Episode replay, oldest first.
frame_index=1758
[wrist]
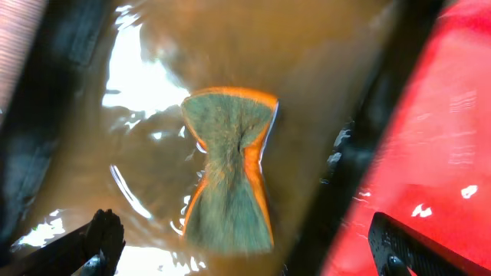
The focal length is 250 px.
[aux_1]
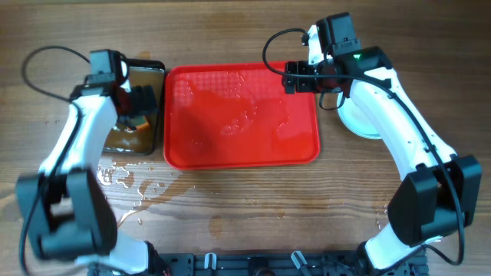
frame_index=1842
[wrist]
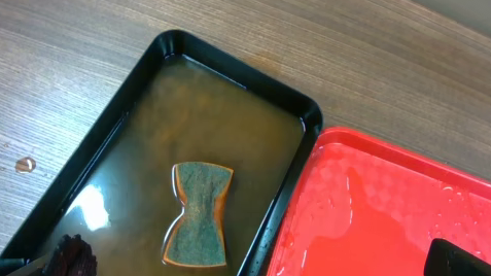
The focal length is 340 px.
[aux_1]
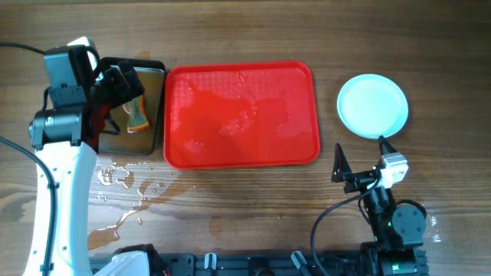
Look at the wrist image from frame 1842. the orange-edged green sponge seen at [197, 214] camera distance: 12 inches
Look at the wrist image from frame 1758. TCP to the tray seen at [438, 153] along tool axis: 3 inches
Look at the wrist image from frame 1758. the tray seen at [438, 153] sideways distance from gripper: right by 5 inches
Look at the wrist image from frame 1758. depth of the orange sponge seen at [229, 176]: 5 inches
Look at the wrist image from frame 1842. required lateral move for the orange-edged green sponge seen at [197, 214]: left
